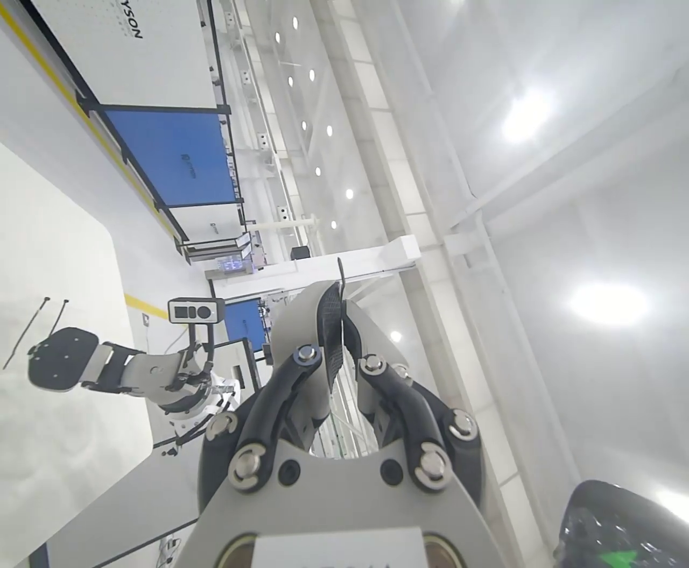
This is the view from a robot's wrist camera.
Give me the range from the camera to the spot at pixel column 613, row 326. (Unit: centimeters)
176.4

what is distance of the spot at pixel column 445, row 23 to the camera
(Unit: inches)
96.1

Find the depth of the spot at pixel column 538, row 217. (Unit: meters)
2.126

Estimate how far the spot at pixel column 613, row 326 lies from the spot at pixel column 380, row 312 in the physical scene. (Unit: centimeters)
273.2

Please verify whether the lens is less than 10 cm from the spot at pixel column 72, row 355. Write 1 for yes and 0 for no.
0

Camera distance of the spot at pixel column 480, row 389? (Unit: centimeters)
283.0

